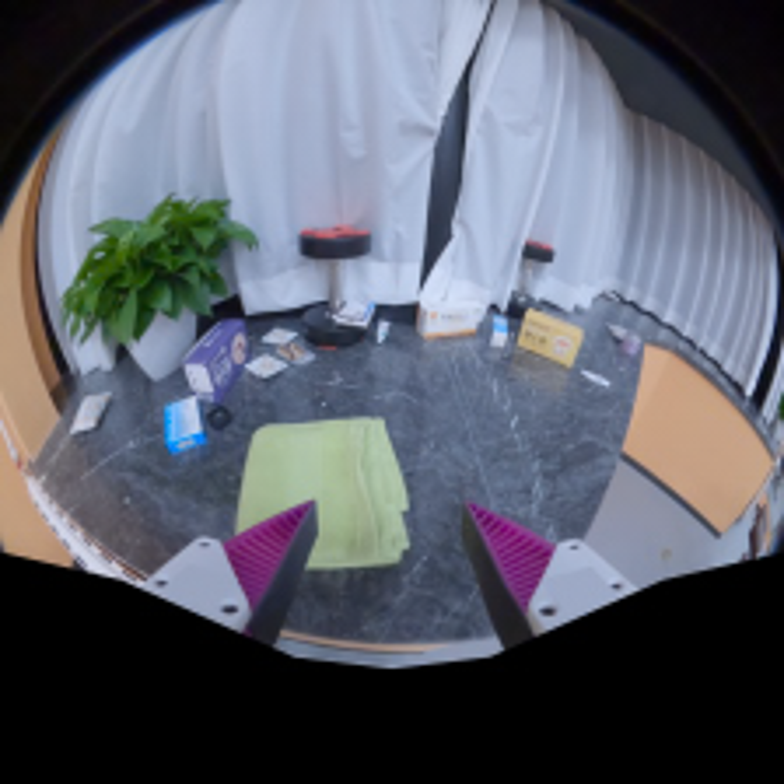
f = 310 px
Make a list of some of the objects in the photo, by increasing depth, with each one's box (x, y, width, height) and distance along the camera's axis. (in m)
1. green folded towel: [238, 420, 172, 150], 0.405 m
2. blue and white box: [164, 396, 42, 59], 0.432 m
3. purple box: [182, 318, 66, 84], 0.505 m
4. black and red stool: [301, 224, 70, 122], 0.567 m
5. white packet: [245, 354, 42, 24], 0.629 m
6. white packet: [262, 329, 36, 17], 0.726 m
7. yellow box: [518, 308, 66, 60], 0.747 m
8. white and orange box: [416, 301, 70, 39], 0.764 m
9. black and red stool: [508, 242, 48, 76], 0.826 m

